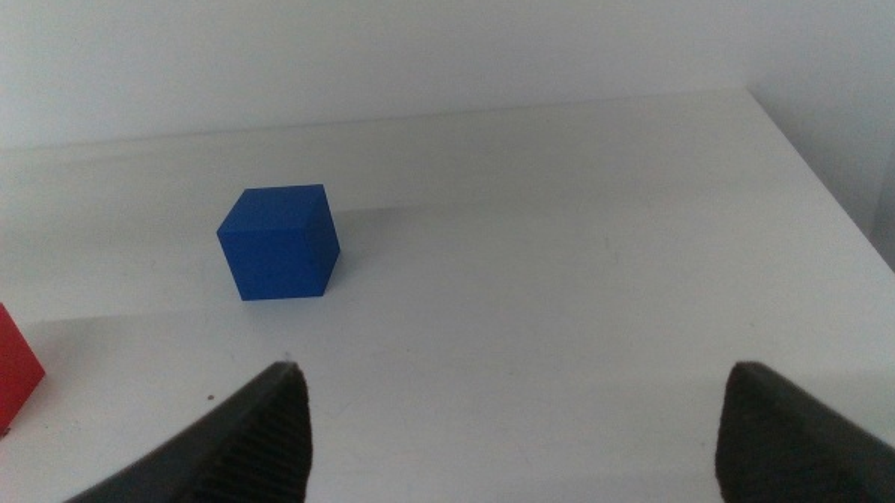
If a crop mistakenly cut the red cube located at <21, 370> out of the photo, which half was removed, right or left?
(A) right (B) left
B
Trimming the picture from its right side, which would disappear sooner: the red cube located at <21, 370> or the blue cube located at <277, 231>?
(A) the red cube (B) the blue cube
B
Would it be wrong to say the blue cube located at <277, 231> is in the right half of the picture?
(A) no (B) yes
B
